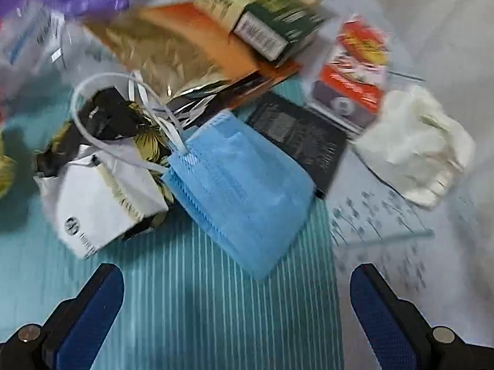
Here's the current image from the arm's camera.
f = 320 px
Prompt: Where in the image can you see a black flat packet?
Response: (302, 138)

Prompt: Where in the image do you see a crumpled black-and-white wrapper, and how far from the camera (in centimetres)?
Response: (102, 190), 13 cm

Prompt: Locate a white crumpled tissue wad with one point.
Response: (417, 143)

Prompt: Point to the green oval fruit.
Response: I don't see a green oval fruit.

